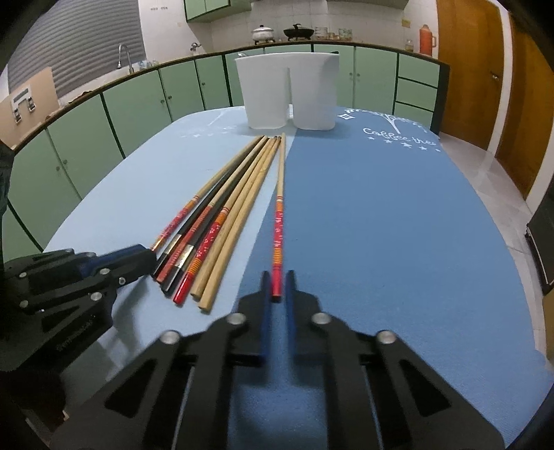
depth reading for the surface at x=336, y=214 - 0.16 m
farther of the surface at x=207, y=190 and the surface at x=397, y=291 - the surface at x=207, y=190
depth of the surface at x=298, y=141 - 0.27 m
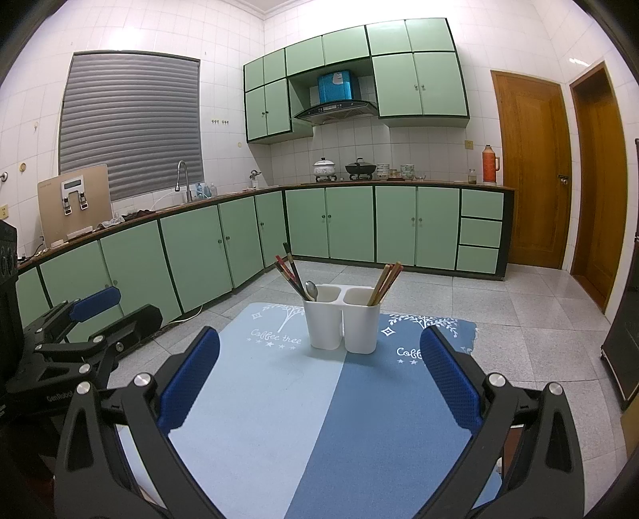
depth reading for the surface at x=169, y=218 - 1.35 m
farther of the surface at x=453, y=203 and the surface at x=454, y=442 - the surface at x=453, y=203
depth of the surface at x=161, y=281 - 1.35 m
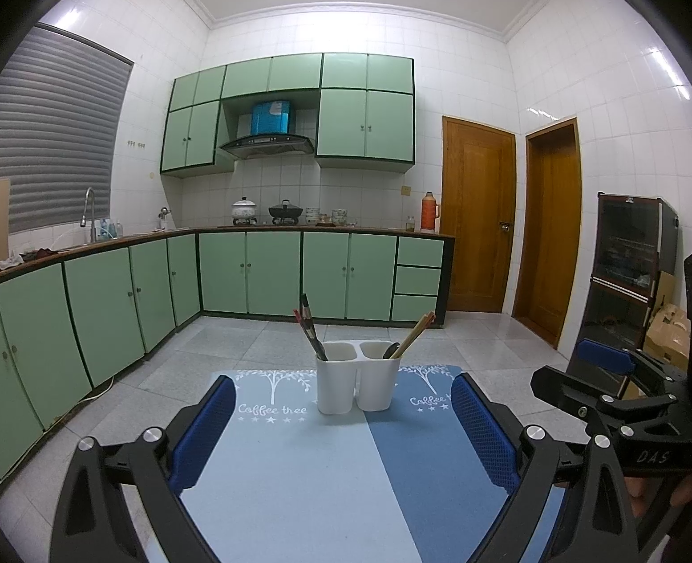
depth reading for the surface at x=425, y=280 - 2.10 m
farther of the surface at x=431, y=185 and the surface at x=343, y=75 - the surface at x=431, y=185
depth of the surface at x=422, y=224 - 2.18 m
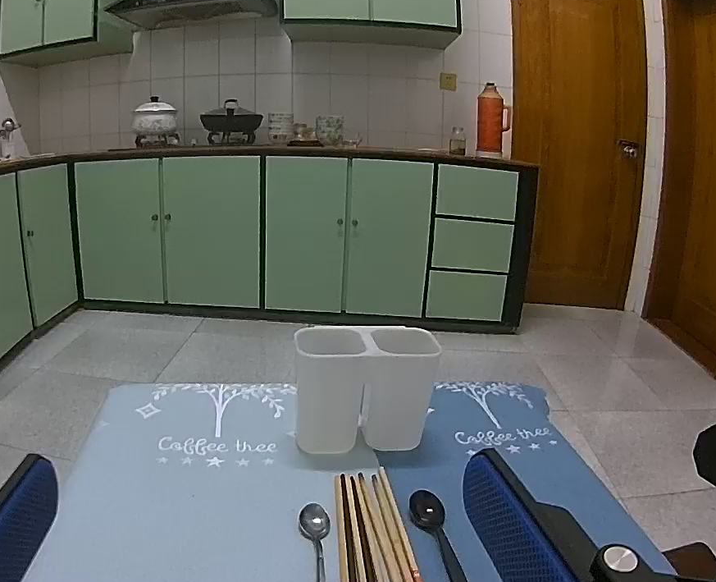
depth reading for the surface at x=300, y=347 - 0.52 m
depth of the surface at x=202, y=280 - 2.21 m
